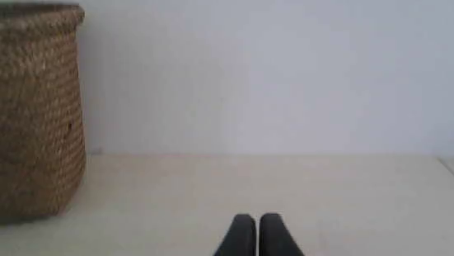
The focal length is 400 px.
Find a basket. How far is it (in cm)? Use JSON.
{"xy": [37, 110], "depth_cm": 47.5}
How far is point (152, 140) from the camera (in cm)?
69.0
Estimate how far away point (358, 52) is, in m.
0.65
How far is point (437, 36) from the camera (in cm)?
64.1
